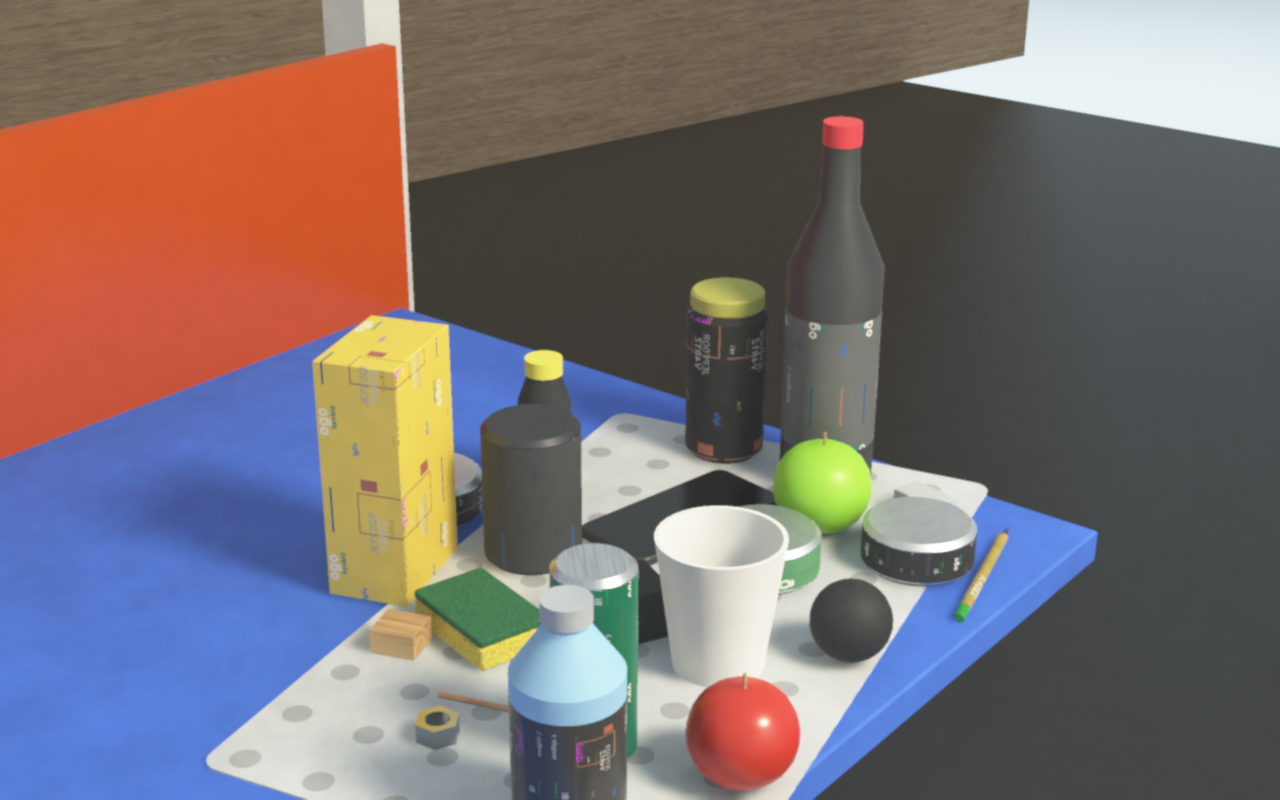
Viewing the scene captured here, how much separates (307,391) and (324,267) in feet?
0.520

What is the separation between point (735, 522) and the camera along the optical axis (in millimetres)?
1192

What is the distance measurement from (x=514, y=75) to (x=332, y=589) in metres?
4.057

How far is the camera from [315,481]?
4.751ft

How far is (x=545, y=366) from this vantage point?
137.0 centimetres

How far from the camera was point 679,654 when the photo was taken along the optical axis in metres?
1.167

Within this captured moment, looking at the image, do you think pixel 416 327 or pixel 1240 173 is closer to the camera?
pixel 416 327

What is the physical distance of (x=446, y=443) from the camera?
129.0 centimetres

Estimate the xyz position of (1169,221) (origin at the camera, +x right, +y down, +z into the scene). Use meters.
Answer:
(1.437, -0.484, 4.764)

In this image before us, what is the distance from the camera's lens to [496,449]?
126.5 centimetres

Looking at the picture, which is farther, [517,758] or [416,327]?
[416,327]

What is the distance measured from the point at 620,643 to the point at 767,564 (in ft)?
0.420

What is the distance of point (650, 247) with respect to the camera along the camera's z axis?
4545 millimetres

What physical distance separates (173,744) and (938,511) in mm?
578

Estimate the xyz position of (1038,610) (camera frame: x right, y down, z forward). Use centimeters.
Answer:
(65.2, 34.4, 287.2)

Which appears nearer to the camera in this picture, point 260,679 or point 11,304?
point 260,679

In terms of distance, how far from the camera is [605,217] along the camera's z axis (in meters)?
4.774
